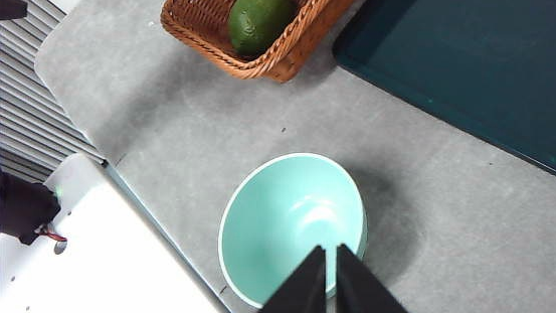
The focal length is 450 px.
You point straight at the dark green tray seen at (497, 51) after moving 14.4 cm right and 1.0 cm up.
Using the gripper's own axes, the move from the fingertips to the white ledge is 23.8 cm left, 23.4 cm down and 26.3 cm forward.
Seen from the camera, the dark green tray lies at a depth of 38.9 cm.
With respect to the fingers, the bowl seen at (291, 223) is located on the left.
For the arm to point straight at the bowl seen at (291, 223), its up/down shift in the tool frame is 13.0 cm down.
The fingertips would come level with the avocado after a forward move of 37.8 cm.
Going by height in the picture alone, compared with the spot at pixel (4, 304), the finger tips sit higher.
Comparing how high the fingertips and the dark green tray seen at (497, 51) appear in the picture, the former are lower.
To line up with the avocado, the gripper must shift left.
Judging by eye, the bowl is 39.4 cm from the camera.
